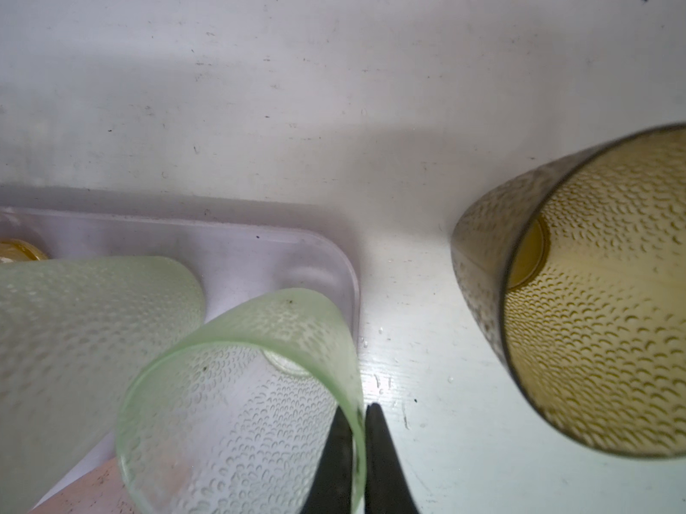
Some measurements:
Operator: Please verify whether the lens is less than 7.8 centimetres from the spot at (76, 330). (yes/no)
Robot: No
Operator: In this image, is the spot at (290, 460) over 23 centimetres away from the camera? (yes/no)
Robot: No
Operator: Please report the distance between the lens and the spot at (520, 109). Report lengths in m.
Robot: 0.143 metres
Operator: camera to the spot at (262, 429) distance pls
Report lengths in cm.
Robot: 13.0 centimetres
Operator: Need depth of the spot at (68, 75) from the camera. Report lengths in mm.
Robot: 167 millimetres
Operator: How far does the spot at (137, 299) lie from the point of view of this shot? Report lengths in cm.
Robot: 13.0 centimetres
